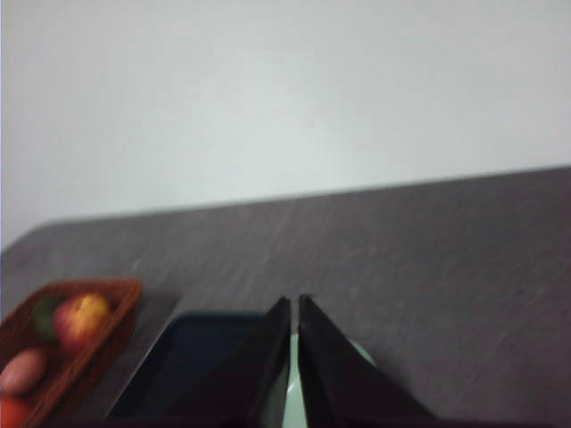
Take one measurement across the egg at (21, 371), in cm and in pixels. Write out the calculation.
True size ≈ 4.3 cm
Edges: (10, 361), (35, 385)
Size in the image = sqrt((35 - 10)^2 + (385 - 361)^2) = 35 px
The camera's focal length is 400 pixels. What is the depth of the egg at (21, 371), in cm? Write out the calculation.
Distance from the camera = focal length * true size / size in the image = 400 * 4.3 / 35 = 49.1 cm
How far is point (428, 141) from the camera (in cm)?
68.7
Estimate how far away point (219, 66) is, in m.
0.70
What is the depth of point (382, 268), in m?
0.55
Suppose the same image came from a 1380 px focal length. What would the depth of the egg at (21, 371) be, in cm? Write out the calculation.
Distance from the camera = focal length * true size / size in the image = 1380 * 4.3 / 35 = 169.5 cm
